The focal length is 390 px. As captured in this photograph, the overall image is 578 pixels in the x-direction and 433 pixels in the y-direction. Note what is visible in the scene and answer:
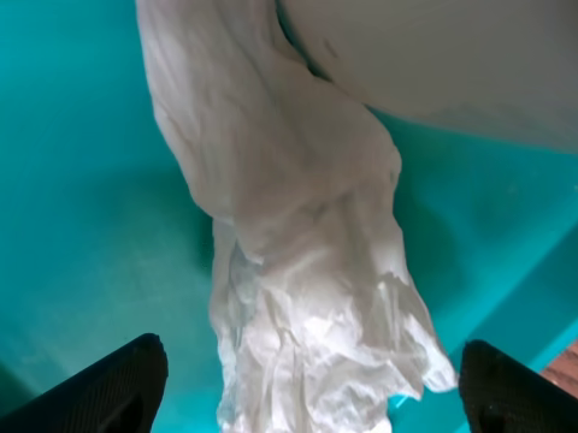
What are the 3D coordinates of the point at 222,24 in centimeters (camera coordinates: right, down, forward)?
(-1.3, -3.9, 8.0)

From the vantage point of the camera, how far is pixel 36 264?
0.380 ft

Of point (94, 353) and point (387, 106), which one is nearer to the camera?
point (387, 106)

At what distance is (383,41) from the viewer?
0.272ft

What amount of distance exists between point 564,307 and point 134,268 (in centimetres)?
12.3

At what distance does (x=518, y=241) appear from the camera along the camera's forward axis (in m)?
0.110

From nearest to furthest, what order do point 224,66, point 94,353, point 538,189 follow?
point 224,66 < point 538,189 < point 94,353

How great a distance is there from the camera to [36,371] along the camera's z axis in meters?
0.132

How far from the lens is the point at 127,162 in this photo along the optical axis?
0.339 feet

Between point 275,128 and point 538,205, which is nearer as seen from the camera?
point 275,128

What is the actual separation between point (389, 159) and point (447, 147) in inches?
0.85

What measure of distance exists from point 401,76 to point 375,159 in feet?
0.064

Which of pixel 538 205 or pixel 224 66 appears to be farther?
pixel 538 205

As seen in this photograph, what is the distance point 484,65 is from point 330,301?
6.2 centimetres

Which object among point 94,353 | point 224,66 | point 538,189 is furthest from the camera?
point 94,353

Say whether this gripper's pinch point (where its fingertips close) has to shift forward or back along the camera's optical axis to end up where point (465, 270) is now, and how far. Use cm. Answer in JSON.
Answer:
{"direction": "forward", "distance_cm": 1.9}

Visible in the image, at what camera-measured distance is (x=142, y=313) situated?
12.2 centimetres

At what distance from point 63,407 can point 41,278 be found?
6.8 centimetres

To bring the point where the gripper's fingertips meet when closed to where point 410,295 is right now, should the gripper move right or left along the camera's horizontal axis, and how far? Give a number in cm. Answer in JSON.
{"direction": "right", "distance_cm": 2.3}

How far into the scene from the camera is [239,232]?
0.286 ft

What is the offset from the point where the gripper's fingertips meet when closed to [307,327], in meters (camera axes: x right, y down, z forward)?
(-0.001, -0.008, -0.005)

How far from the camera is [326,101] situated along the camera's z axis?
8.6cm

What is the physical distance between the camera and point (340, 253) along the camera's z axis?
0.085m

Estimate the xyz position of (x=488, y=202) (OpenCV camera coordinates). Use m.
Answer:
(0.056, -0.004, 0.105)

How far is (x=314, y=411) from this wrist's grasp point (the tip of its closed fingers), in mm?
17

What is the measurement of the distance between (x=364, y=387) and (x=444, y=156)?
0.063m

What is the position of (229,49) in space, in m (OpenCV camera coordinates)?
(-0.012, -0.034, 0.082)
